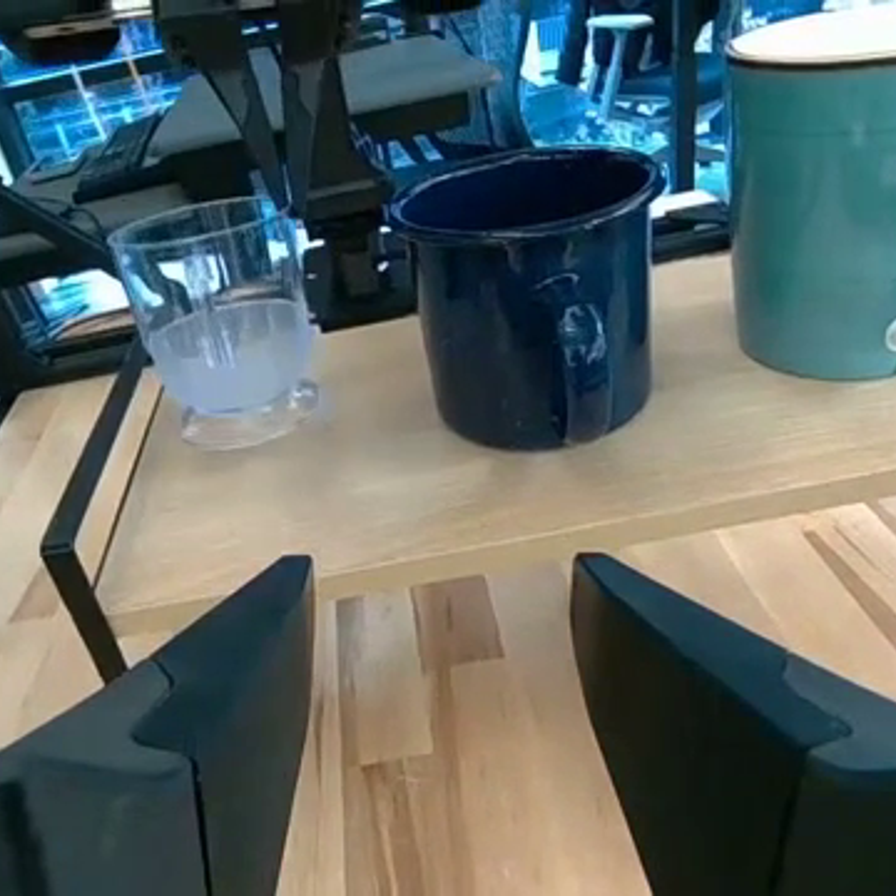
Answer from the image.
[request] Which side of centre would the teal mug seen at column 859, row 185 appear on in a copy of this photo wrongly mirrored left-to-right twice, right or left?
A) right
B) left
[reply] A)
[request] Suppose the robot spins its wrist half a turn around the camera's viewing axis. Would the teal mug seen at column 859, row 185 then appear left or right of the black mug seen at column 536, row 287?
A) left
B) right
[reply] A)
